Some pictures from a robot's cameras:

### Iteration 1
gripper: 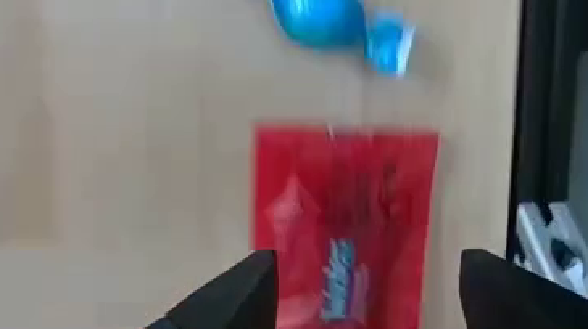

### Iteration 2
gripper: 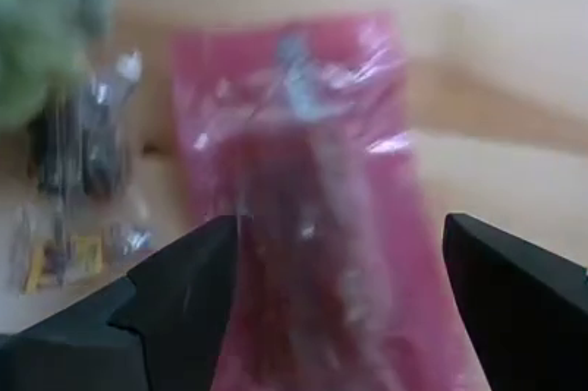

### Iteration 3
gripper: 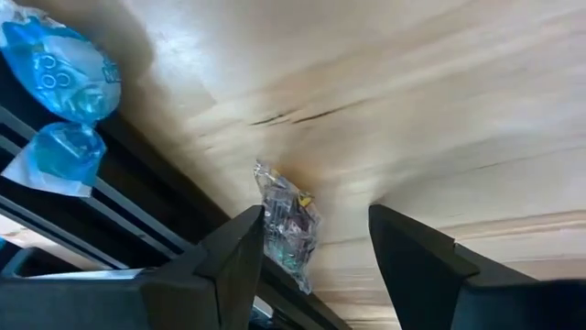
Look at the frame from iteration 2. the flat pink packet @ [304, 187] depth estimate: 12.4 centimetres
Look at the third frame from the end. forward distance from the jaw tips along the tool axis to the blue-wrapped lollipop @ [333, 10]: 5.2 centimetres
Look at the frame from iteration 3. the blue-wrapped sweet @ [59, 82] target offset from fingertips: 6.6 centimetres left, 5.0 centimetres up, 2.5 centimetres back
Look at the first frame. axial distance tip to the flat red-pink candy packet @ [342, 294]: 4.9 centimetres
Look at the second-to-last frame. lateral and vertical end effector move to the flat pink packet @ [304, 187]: 1.0 centimetres left, 0.5 centimetres up
